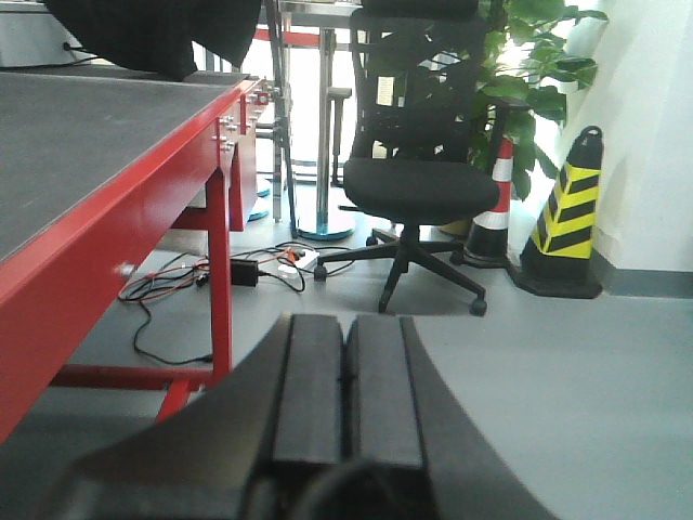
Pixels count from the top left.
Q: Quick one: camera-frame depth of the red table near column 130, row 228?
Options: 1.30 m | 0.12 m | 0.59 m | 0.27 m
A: 0.59 m
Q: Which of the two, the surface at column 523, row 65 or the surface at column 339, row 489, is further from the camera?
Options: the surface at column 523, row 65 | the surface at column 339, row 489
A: the surface at column 523, row 65
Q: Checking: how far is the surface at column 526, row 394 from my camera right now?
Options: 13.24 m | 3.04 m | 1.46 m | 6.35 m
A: 1.46 m
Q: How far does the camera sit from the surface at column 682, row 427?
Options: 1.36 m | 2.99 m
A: 1.36 m
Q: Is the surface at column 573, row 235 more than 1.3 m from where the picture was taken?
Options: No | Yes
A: Yes
